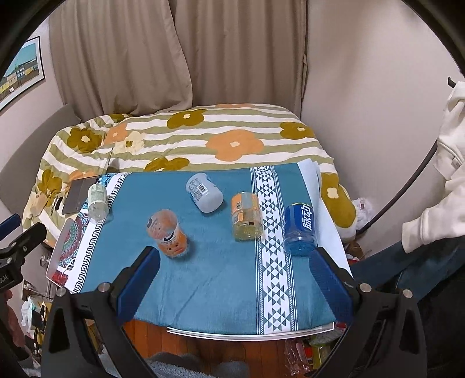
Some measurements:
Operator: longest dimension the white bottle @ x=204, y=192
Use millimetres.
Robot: 92
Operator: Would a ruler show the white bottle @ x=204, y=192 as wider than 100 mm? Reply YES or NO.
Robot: NO.
